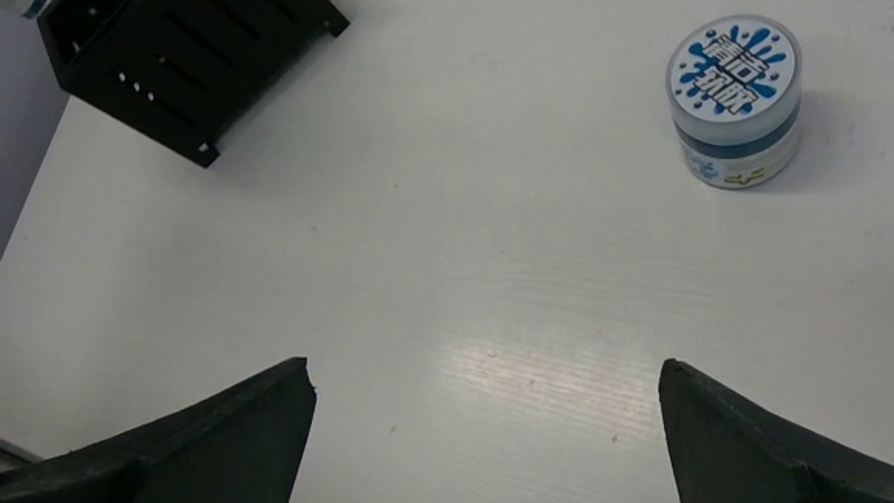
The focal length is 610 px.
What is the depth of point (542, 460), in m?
0.35
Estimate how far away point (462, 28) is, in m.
0.47
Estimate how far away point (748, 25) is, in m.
0.30
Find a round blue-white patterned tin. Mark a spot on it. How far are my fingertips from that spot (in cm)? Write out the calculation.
Where the fingertips would meet: pixel (483, 374), depth ≈ 14.9 cm
Round blue-white patterned tin: pixel (735, 70), depth ≈ 29.4 cm
Ahead = object depth - fingertip depth = 29.4 - 14.9 = 14.5 cm
Right of the fingertips ≈ 11.7 cm
Down from the fingertips ≈ -13.0 cm
Straight-line distance = √(ahead² + right² + down²) = √(14.5² + 11.7² + (-13.0)²) = 22.7 cm
